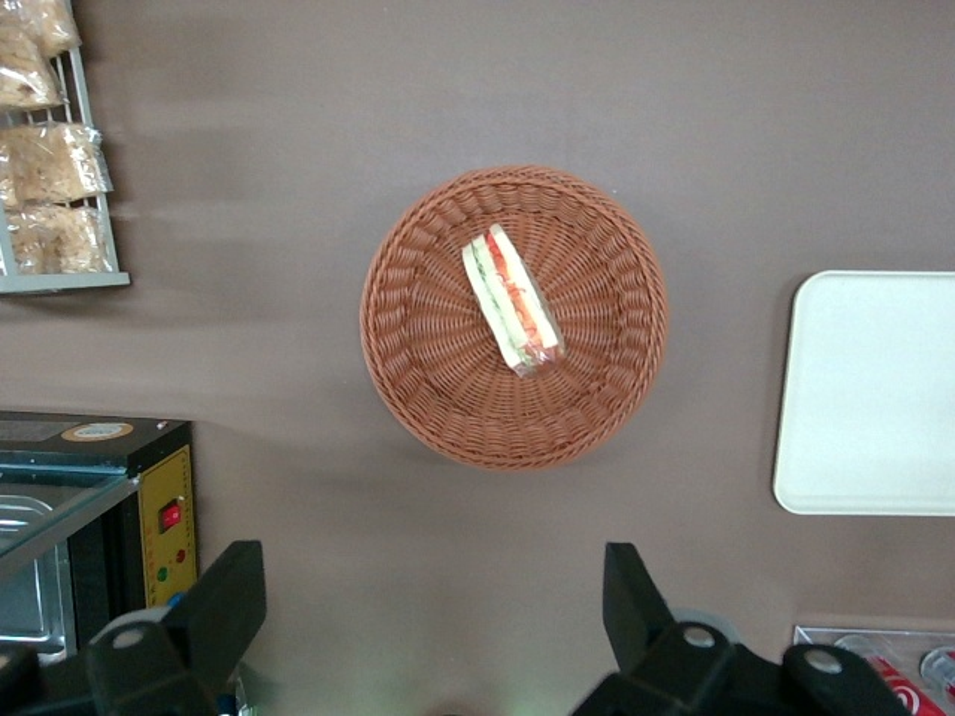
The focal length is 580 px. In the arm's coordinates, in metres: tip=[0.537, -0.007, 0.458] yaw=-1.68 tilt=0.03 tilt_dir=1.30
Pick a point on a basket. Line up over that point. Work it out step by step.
Basket: pixel (439, 372)
Spot straight below the gripper: (479, 347)
Gap right in the picture ≈ -0.042 m
Gap up in the picture ≈ -0.025 m
Picture right, in the arm's axes = (cos(yaw), sin(yaw)) = (cos(-1.68), sin(-1.68)) = (-0.109, -0.994)
Picture up, in the arm's axes = (-sin(yaw), cos(yaw)) = (0.994, -0.109)
Move = gap right * picture right + gap up * picture up = -0.042 * (-0.109, -0.994) + (-0.025) * (0.994, -0.109) = (-0.020, 0.044) m
New position = tip + move = (0.537, -0.007) + (-0.020, 0.044) = (0.517, 0.037) m
Length of the move = sqrt((-0.020)^2 + 0.044^2) = 0.048 m
Lined up to begin with (within 0.02 m)? 0.048 >= 0.02, so no
